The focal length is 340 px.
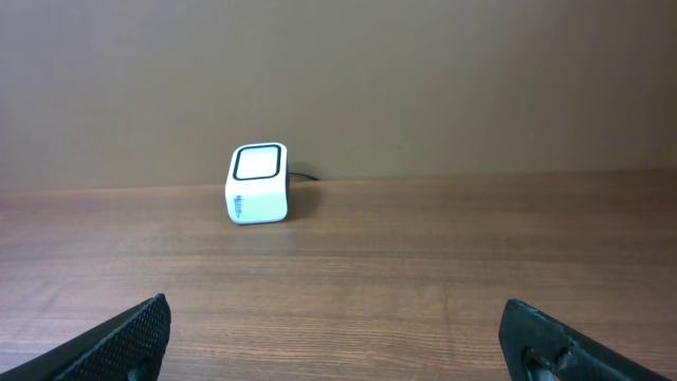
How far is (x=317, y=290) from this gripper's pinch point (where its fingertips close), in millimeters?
294

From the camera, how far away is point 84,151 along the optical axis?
667 millimetres

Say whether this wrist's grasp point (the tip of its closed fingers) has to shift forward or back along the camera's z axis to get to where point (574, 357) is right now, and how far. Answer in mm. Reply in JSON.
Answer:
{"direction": "back", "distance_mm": 28}

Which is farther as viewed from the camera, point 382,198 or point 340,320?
point 382,198

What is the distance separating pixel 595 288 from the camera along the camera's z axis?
1.140 ft

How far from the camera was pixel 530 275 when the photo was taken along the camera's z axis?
1.222 feet

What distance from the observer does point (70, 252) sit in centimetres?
48.9

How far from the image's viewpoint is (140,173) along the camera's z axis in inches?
26.61

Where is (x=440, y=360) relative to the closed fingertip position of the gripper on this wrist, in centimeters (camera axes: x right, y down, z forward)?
(8.9, 10.9, 19.3)

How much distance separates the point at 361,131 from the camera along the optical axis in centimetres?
59.9

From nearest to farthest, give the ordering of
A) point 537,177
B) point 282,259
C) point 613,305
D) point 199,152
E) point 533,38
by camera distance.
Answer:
point 613,305 < point 282,259 < point 533,38 < point 537,177 < point 199,152

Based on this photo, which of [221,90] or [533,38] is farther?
[221,90]

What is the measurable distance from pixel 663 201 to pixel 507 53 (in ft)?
1.007

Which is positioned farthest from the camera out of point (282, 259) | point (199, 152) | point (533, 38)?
point (199, 152)

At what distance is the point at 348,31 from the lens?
0.529 m

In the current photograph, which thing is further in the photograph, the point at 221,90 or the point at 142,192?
the point at 142,192

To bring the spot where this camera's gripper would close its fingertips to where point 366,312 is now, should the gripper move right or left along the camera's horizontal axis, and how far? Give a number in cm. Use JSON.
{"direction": "right", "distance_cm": 3.1}

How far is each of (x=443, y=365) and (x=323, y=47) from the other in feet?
1.530

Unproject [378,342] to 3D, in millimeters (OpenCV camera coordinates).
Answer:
(39, 138, 309)

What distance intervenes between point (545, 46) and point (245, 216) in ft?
1.698

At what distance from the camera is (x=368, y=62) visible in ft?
1.794

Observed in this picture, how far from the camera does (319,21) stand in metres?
0.527

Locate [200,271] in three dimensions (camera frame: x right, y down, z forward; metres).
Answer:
(-0.167, 0.102, 0.424)

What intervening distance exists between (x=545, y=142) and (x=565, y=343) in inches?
23.75

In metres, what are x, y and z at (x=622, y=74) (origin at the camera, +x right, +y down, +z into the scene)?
(0.438, -0.175, 0.518)

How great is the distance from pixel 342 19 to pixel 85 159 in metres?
0.565

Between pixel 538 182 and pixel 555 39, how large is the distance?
221 mm
